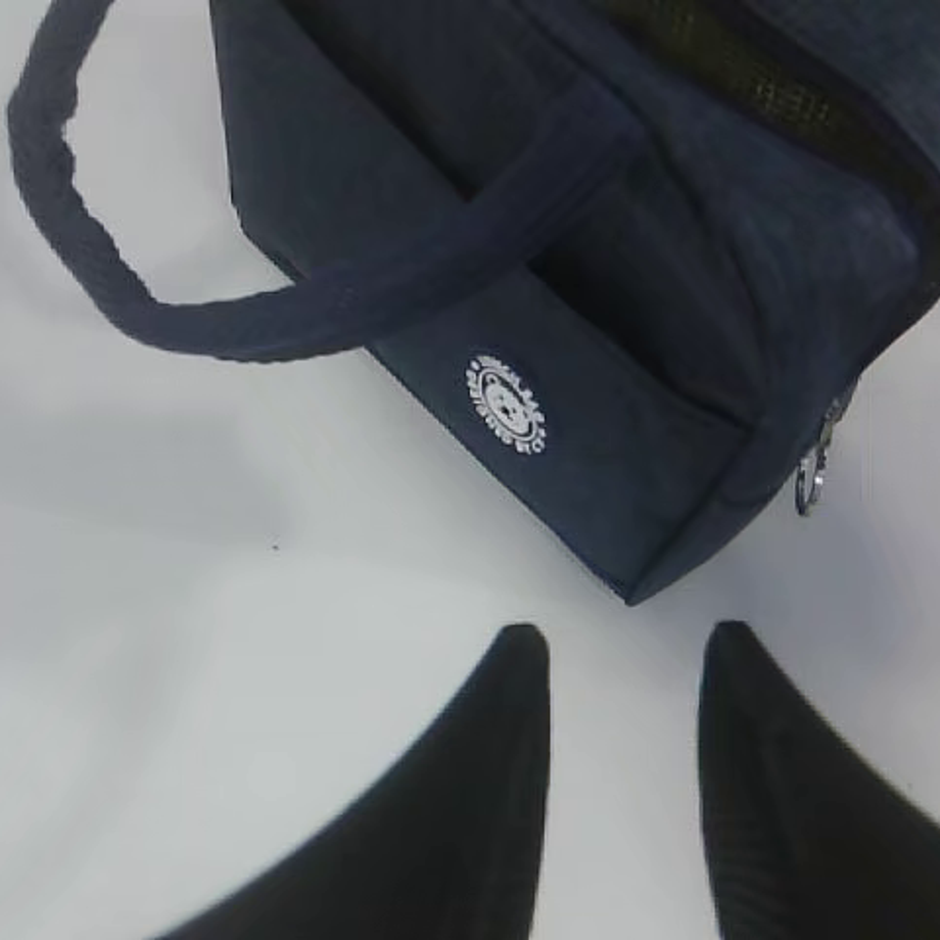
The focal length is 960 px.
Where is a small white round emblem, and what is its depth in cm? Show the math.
Location: (506, 406)
Edge pixels: (470, 360), (541, 449)
Apparent span = √((541 − 470)² + (449 − 360)²) = 114 px
True span ≈ 3.5 cm
Depth = focal length × true span ÷ apparent span = 960 × 3.5 ÷ 114 = 29.5 cm
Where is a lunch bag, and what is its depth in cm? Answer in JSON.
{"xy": [629, 234], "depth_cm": 20.2}
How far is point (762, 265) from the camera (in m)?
0.19
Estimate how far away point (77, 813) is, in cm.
29.9
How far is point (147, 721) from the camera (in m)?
0.31
